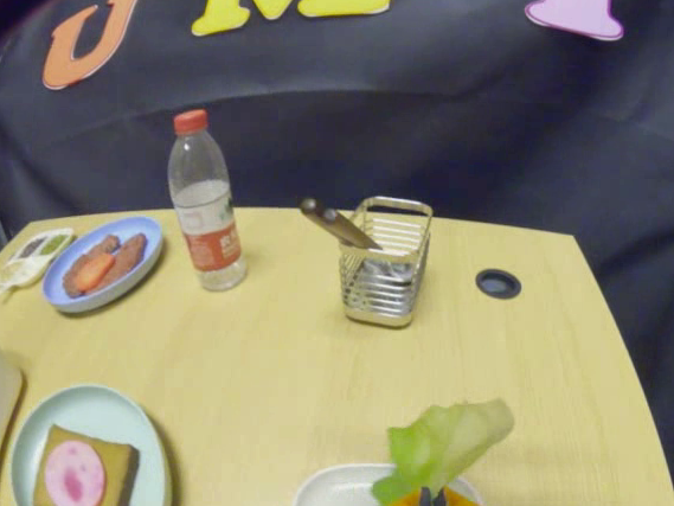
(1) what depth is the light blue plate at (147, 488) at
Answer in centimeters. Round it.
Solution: 21 cm
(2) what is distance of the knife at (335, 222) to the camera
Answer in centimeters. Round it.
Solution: 27 cm
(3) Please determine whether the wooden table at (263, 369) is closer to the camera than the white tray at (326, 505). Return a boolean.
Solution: False
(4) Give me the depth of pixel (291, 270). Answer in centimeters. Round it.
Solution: 46 cm
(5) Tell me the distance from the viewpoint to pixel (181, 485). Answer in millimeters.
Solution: 229 mm
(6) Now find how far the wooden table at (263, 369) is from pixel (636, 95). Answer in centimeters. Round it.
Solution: 72 cm
